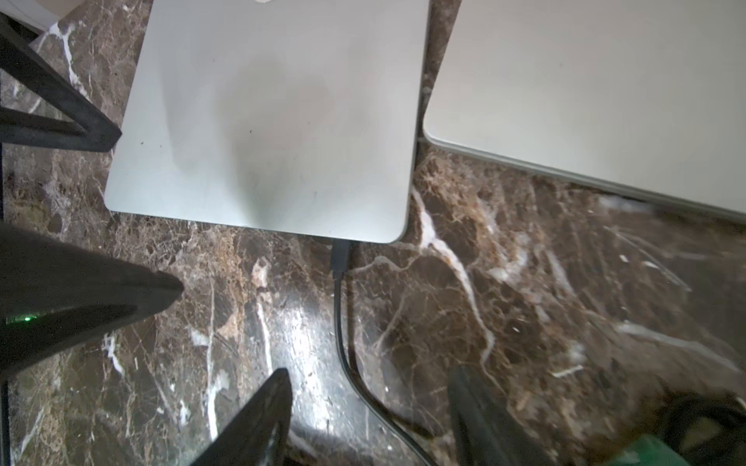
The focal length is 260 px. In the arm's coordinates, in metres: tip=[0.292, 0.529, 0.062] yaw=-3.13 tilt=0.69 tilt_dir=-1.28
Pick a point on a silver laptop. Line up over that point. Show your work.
Silver laptop: pixel (270, 123)
Where the gripper would land: (389, 354)
Gap right in the image ~ -0.069 m
Gap up in the image ~ 0.120 m
Image right, in the arm's axes = (cos(yaw), sin(yaw)) = (cos(-3.13), sin(-3.13)) = (-1.000, -0.012)
Image up, in the arm's axes = (-sin(yaw), cos(yaw)) = (0.012, -1.000)
Move = gap right * image right + gap up * image up = -0.069 * (-1.000, -0.012) + 0.120 * (0.012, -1.000) = (0.070, -0.119) m
Target = tip + move = (0.292, 0.529) + (0.070, -0.119) = (0.362, 0.410) m
Length of the move = sqrt(0.070**2 + (-0.119)**2) = 0.138 m
Lined up to begin with (within 0.02 m)? 0.138 >= 0.02, so no
